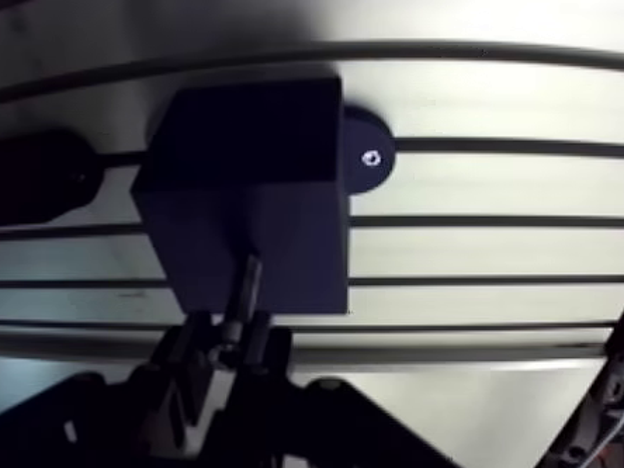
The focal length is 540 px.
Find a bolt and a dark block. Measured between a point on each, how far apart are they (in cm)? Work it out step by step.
Bolt: at (370, 156), depth ≈ 23.8 cm
Dark block: at (239, 193), depth ≈ 18.2 cm
Offset in the image plane ≈ 5.6 cm
Depth offset = 23.8 - 18.2 = 5.6 cm
Total distance = √(offset in the image plane² + depth offset²) = √(5.6² + 5.6²) = 7.9 cm
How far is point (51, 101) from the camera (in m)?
0.231
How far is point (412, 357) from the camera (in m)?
0.377
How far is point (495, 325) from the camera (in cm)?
35.6
